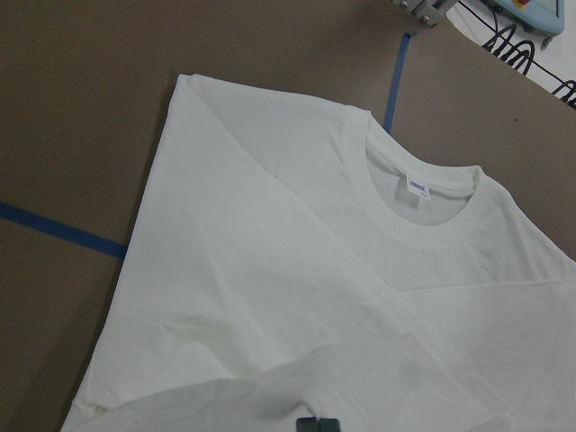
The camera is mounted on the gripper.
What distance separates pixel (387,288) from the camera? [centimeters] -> ~39.5 cm
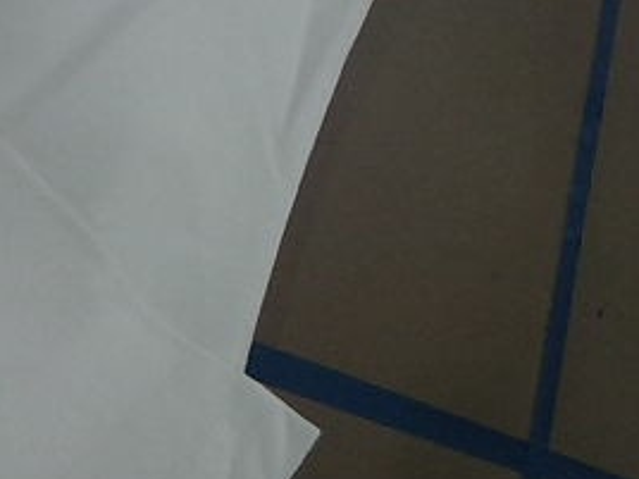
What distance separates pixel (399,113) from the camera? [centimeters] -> ~33.6 cm
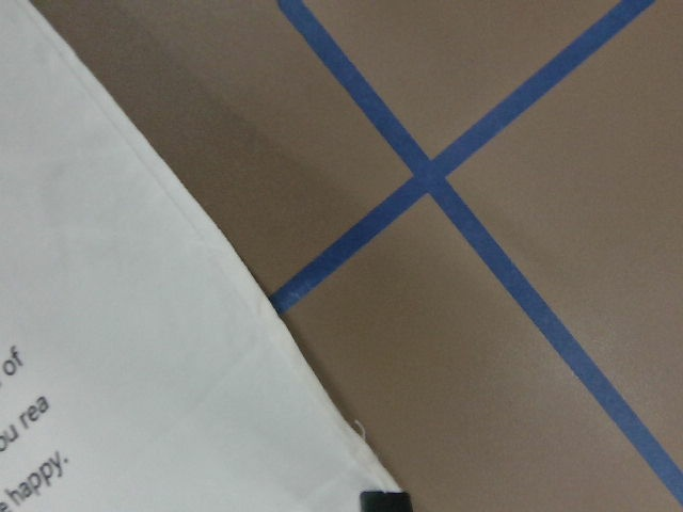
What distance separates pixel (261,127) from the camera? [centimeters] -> ~22.4 cm
